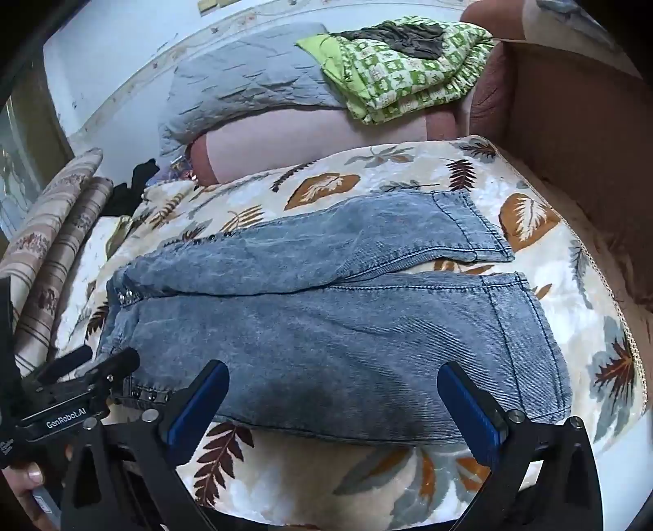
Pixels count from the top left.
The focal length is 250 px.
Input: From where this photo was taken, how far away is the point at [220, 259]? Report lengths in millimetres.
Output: 304 mm
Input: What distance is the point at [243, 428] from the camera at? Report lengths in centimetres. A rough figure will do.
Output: 20 cm
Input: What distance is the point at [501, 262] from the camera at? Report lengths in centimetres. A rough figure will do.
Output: 26 cm
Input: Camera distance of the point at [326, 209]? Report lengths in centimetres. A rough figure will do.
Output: 39 cm
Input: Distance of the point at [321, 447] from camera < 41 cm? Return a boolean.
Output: True
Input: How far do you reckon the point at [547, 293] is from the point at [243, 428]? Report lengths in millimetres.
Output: 357 mm
